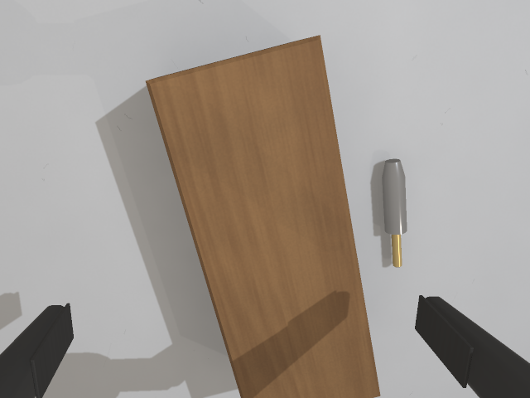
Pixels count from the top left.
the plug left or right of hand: right
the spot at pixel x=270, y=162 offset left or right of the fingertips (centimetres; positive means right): +0.9
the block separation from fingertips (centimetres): 3.5
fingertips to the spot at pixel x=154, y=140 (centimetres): 8.5
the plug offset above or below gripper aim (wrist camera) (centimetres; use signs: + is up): +1.5
